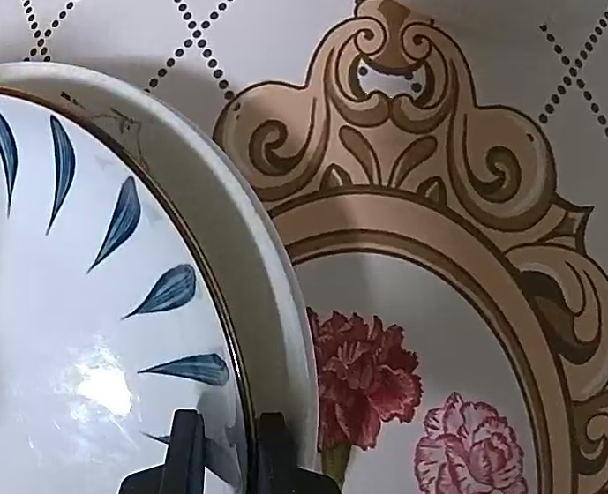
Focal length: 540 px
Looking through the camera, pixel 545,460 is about 15.6 cm away.
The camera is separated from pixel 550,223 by 16.7 cm.
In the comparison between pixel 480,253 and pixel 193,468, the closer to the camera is pixel 193,468.
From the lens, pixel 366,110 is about 17.8 cm away.
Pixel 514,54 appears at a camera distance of 17.5 cm.
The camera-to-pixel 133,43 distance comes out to 19.0 cm.
